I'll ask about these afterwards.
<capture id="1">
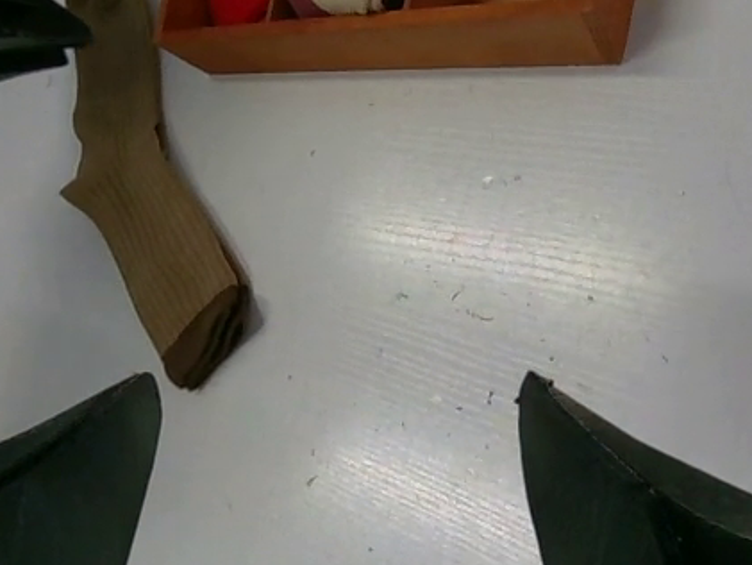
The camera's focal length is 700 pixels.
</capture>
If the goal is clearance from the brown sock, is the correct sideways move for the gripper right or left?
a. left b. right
b
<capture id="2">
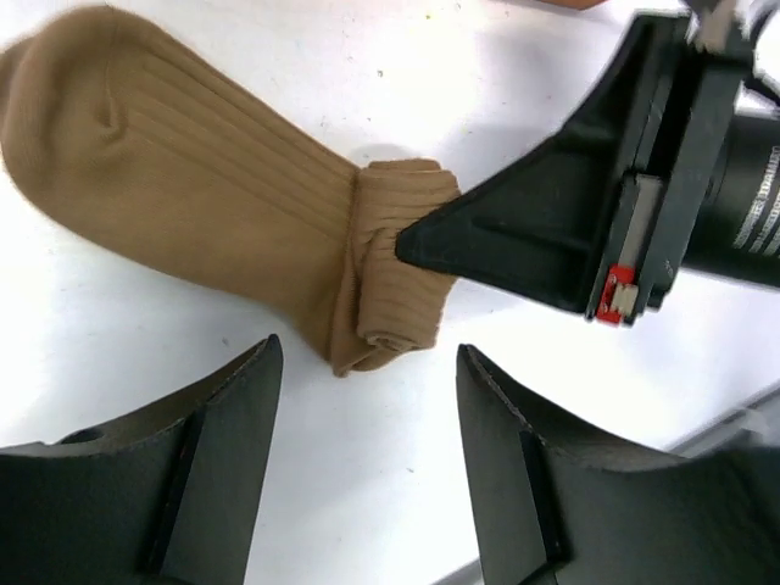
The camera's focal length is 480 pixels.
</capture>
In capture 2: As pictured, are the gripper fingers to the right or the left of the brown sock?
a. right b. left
a
